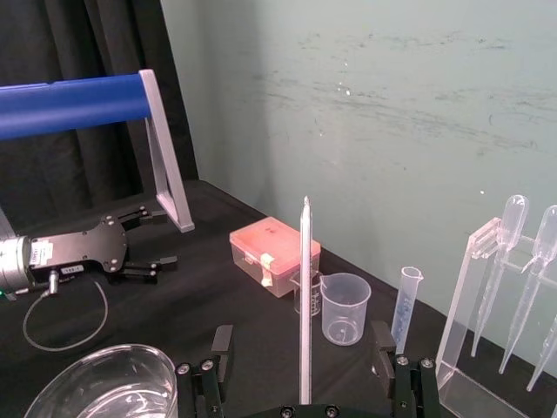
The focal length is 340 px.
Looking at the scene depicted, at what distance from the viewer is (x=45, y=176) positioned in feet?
3.451

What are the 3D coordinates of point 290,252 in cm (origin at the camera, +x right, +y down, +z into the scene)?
(1.1, 5.3, 47.5)

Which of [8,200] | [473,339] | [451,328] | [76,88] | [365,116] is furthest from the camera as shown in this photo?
[8,200]

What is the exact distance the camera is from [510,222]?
0.239 metres

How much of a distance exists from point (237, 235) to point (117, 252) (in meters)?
0.178

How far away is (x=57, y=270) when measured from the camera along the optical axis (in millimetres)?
368

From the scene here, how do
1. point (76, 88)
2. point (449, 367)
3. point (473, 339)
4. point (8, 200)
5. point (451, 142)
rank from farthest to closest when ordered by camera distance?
point (8, 200), point (451, 142), point (76, 88), point (473, 339), point (449, 367)

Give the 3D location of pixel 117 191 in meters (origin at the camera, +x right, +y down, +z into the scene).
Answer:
(-0.521, -0.074, 1.084)

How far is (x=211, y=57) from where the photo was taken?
3.720 feet

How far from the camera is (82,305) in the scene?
479mm

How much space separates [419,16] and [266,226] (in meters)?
0.445

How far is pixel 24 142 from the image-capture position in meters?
1.035

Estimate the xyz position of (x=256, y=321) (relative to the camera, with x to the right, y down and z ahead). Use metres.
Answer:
(-0.033, 0.138, 0.439)

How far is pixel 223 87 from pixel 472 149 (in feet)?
2.721

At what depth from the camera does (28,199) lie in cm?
108.7

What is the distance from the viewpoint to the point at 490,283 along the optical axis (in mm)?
269

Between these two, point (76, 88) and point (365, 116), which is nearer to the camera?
point (76, 88)

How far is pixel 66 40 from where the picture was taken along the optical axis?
888 millimetres

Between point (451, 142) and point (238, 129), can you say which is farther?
point (238, 129)

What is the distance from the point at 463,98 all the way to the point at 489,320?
418 millimetres

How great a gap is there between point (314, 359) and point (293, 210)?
718 mm

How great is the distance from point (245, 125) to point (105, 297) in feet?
2.515
